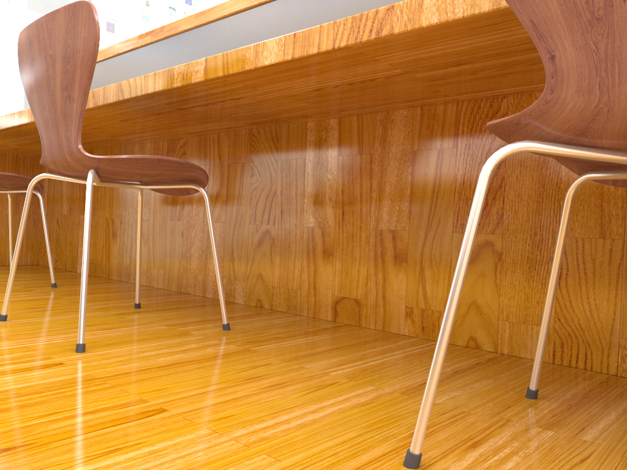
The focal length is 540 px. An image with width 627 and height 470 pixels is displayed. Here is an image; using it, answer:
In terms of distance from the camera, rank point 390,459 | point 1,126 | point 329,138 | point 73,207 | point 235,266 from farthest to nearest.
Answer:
point 73,207, point 1,126, point 235,266, point 329,138, point 390,459

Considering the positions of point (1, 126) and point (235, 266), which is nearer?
point (235, 266)

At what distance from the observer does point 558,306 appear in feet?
3.60

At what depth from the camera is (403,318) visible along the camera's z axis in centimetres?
134

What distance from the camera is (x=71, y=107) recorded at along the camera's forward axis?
113 cm

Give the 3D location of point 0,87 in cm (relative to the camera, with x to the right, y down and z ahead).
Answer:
(-619, -292, 1074)

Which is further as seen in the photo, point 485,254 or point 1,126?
point 1,126

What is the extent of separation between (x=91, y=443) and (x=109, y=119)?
1227mm

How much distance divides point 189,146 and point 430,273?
1.05 m

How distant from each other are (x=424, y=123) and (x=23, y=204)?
224 centimetres

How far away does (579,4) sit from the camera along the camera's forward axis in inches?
20.1

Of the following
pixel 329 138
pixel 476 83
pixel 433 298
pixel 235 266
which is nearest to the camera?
pixel 476 83

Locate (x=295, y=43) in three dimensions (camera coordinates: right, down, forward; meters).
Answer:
(-0.03, -0.34, 0.97)

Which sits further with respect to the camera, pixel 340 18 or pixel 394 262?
pixel 340 18

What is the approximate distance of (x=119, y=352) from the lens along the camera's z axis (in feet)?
3.44

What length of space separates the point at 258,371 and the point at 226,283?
857mm

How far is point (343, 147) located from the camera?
1471 mm

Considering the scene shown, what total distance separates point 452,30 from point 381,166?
60cm

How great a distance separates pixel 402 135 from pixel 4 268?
2.09 meters

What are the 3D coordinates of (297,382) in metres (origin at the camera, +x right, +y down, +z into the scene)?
(-0.03, 0.24, 0.90)

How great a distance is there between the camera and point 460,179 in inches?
48.9

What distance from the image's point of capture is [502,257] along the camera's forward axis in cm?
117

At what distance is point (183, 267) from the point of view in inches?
76.8
